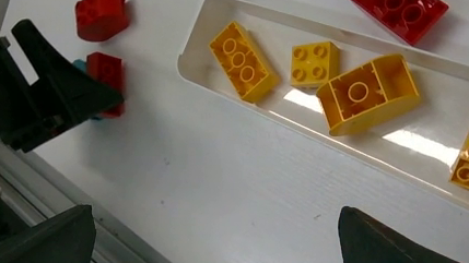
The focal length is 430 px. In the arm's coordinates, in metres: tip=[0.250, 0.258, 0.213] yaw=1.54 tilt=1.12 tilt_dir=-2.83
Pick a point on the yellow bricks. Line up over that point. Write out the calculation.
Yellow bricks: at (370, 92)
Going straight down, the gripper lands at: (379, 220)
Gap right in the image ≈ 0.010 m (measured in the arm's xy plane; from this camera angle, the point appears left of the landing spot)
Gap up in the image ≈ 0.081 m
Image right, in the arm's axes = (cos(yaw), sin(yaw)) = (cos(1.54), sin(1.54)) = (0.031, 1.000)
Image up, in the arm's axes = (-sin(yaw), cos(yaw)) = (-1.000, 0.031)
Move = gap right × image right + gap up × image up = 0.010 × (0.031, 1.000) + 0.081 × (-1.000, 0.031) = (-0.081, 0.013) m
New position = tip + move = (0.250, 0.258) + (-0.081, 0.013) = (0.169, 0.271) m
Distance to move = √((-0.081)² + 0.013²) = 0.082 m
Lined up before the move (within 0.02 m)? 0.082 ≥ 0.02, so no
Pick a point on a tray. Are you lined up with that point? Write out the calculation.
Tray: at (260, 102)
Going straight down, the gripper lands at: (379, 220)
Gap right in the image ≈ -0.092 m
Gap up in the image ≈ 0.099 m
Image right, in the arm's axes = (cos(yaw), sin(yaw)) = (cos(1.54), sin(1.54)) = (0.031, 1.000)
Image up, in the arm's axes = (-sin(yaw), cos(yaw)) = (-1.000, 0.031)
Move = gap right × image right + gap up × image up = -0.092 × (0.031, 1.000) + 0.099 × (-1.000, 0.031) = (-0.102, -0.089) m
New position = tip + move = (0.250, 0.258) + (-0.102, -0.089) = (0.148, 0.169) m
Distance to move = √((-0.102)² + (-0.089)²) = 0.135 m
Lined up (within 0.02 m)? 0.135 ≥ 0.02, so no
